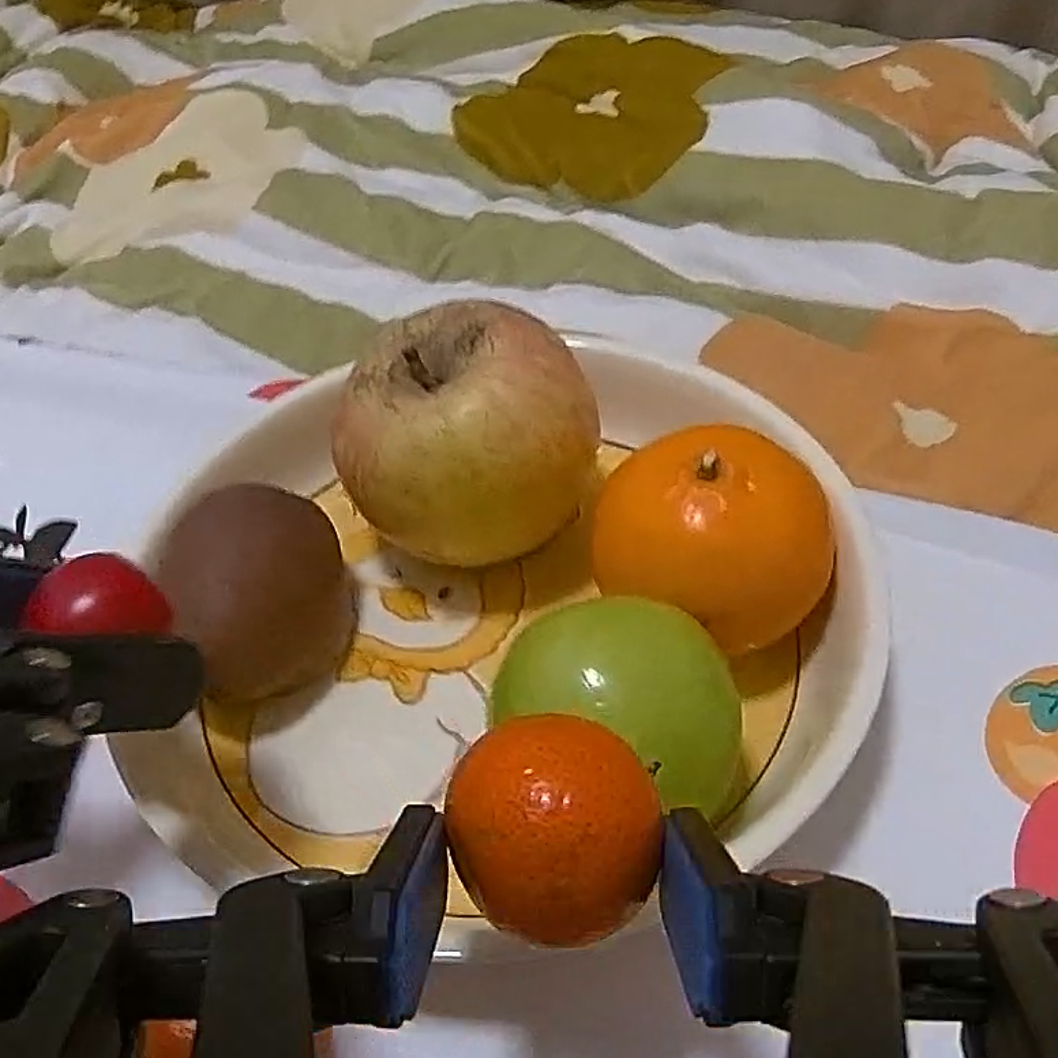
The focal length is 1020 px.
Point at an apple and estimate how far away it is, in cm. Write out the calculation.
Pixel: (464, 426)
Edges: (340, 477), (593, 392)
Apparent span = √((593 - 340)² + (477 - 392)²) = 267 px
Physical span ≈ 6.9 cm
Depth = focal length × physical span / apparent span = 1020 × 6.9 / 267 = 26.4 cm
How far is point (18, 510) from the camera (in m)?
0.336
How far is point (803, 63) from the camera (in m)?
0.960
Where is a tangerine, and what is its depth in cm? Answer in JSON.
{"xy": [555, 825], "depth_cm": 13.1}
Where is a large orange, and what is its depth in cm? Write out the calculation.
Pixel: (715, 524)
Edges: (609, 477), (827, 585)
Apparent span = √((827 - 609)² + (585 - 477)²) = 243 px
Physical span ≈ 6.0 cm
Depth = focal length × physical span / apparent span = 1020 × 6.0 / 243 = 25.2 cm
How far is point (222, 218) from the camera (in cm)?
80.4
